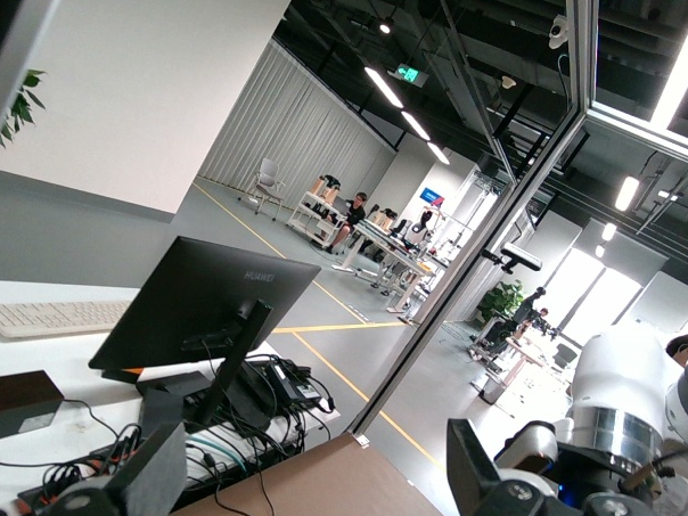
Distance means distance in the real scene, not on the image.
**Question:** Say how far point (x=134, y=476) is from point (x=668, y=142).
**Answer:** 124.1 centimetres

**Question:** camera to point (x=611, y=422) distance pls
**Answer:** 39.3 centimetres

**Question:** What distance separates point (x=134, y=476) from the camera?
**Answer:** 11.5 centimetres

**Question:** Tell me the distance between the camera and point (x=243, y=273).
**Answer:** 95.4 centimetres

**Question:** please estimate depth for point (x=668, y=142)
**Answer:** 100.6 centimetres

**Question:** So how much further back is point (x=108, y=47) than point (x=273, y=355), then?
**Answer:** 164.3 centimetres

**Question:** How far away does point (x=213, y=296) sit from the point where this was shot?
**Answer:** 92.2 centimetres

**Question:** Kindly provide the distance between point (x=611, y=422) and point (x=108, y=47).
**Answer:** 355.6 centimetres

